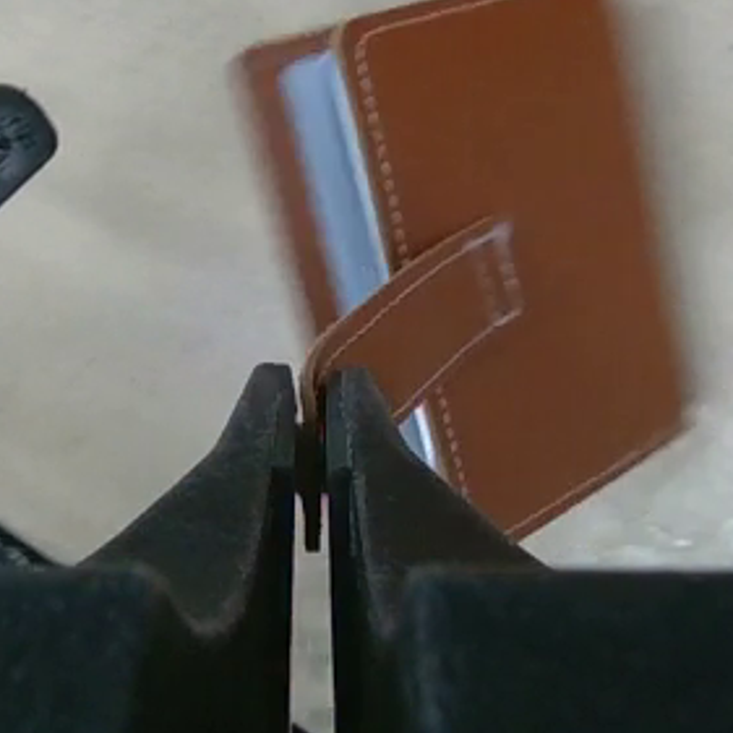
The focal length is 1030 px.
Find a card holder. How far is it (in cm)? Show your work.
Pixel: (517, 322)
Endpoints: (419, 3), (530, 531)
Apparent size = sqrt((530 - 419)**2 + (531 - 3)**2) = 540 px
Real size ~ 10.8 cm
Distance = focal length * real size / apparent size = 1030 * 10.8 / 540 = 20.6 cm
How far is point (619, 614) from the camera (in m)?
0.03
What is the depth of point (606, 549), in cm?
25.4
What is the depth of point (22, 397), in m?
0.34
